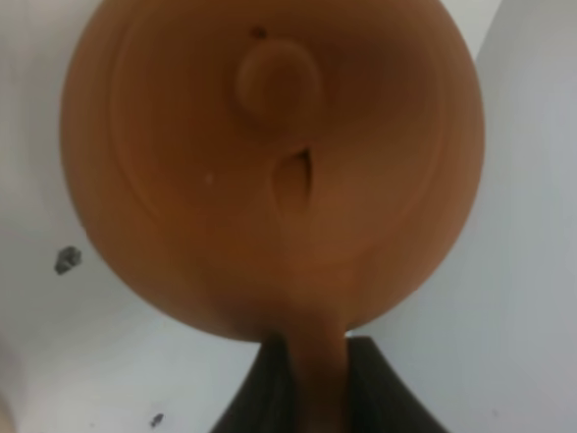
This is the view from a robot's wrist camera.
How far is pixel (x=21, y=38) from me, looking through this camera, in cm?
about 16.5 centimetres
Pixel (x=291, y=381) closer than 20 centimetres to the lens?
yes
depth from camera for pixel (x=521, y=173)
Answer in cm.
about 44.8 centimetres
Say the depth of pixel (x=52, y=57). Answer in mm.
about 174 millimetres
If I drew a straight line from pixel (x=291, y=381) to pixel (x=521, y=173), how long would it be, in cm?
about 39.2 centimetres
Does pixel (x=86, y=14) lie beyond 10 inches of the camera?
no
